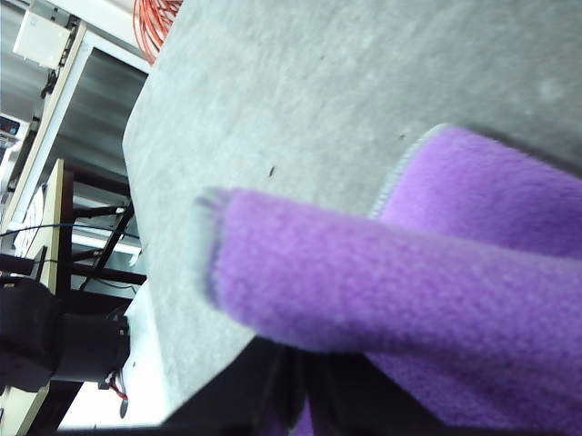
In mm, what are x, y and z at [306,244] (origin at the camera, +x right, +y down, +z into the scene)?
(2, 6, 87)

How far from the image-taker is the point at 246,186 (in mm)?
311

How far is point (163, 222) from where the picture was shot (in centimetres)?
42.4

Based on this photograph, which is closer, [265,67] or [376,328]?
[376,328]

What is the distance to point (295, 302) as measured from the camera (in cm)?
8.4

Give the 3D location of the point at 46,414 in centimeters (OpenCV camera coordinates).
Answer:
(-42.0, 33.0, 68.5)

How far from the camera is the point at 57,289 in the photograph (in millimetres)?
904

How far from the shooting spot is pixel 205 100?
428 millimetres

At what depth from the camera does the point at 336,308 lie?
84 millimetres

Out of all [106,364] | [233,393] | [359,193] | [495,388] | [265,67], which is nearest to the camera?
[233,393]

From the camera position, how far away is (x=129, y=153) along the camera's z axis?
0.605m

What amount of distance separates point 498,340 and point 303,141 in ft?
0.652

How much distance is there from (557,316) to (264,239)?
0.222 ft

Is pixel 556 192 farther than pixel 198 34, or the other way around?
pixel 198 34

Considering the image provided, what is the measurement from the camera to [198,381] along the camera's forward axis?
286mm

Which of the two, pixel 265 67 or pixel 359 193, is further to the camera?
pixel 265 67

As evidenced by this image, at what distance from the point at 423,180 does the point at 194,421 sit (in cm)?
12.1

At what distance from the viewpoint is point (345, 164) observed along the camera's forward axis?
231 millimetres

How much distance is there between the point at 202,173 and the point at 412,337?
0.321 metres

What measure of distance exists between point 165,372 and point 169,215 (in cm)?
15.4

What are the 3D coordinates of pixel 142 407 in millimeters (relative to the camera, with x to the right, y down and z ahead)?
(-131, 160, 347)

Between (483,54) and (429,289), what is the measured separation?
13.9 cm

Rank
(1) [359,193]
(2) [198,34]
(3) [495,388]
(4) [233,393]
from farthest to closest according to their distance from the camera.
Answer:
(2) [198,34]
(1) [359,193]
(3) [495,388]
(4) [233,393]
